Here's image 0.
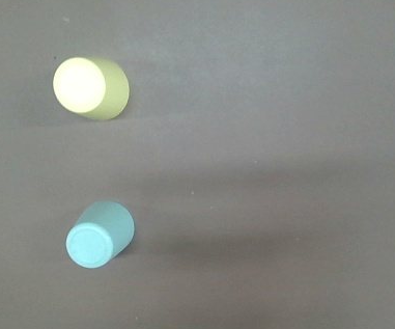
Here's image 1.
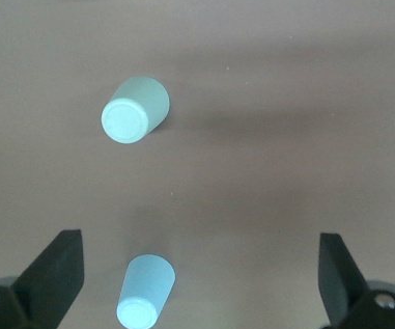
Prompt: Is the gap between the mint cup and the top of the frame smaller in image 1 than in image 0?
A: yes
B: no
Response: A

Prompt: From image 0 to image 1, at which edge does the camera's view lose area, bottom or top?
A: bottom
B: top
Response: B

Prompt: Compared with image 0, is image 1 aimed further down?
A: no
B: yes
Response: B

